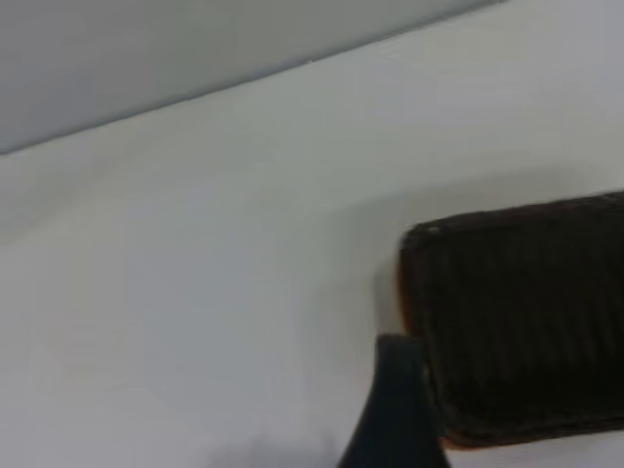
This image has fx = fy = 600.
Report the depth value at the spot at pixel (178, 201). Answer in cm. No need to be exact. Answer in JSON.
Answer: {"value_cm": 65}
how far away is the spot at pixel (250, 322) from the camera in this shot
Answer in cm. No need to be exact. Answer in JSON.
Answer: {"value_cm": 59}
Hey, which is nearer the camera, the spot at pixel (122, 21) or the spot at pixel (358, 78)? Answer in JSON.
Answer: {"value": "spot at pixel (122, 21)"}
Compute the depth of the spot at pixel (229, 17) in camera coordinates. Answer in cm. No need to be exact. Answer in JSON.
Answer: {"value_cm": 59}
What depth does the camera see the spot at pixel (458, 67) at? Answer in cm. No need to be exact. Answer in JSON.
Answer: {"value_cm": 67}
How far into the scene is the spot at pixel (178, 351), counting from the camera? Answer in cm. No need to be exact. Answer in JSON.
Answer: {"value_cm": 59}
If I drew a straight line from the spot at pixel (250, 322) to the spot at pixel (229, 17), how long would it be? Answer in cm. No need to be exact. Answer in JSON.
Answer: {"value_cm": 30}
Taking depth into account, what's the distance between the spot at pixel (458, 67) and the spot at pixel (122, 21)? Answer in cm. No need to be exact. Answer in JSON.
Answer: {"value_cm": 36}
